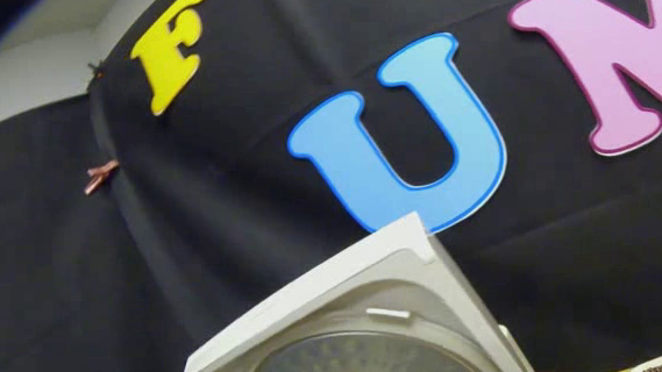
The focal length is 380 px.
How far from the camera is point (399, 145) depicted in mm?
560

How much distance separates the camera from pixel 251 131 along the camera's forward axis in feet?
2.316

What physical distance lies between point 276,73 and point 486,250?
1.676 feet

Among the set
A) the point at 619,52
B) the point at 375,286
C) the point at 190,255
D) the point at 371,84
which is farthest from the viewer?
the point at 190,255

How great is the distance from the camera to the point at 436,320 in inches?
6.93

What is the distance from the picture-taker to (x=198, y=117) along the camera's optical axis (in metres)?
0.782

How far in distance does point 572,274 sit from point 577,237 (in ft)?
0.223

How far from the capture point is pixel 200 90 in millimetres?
772

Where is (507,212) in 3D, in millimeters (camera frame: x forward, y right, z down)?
(490, 250, 36)

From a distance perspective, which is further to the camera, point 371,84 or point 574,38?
point 371,84

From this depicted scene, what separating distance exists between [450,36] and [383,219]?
1.114 feet

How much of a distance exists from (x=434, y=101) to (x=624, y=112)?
0.881 feet

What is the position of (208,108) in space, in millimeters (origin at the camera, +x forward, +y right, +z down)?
(762, -271, -198)

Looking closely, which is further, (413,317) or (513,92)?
(513,92)

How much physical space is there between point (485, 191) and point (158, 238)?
0.800 m

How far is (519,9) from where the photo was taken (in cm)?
44.2

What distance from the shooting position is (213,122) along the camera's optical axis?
758mm

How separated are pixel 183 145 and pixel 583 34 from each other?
792 millimetres

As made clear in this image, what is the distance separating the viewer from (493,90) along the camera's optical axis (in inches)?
18.91

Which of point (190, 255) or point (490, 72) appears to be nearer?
point (490, 72)

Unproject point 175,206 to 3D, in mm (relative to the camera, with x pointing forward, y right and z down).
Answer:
(853, -382, 28)

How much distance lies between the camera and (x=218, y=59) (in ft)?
2.422

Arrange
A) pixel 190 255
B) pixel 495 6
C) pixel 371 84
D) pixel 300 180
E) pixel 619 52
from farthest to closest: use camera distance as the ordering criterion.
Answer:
pixel 190 255
pixel 300 180
pixel 371 84
pixel 495 6
pixel 619 52
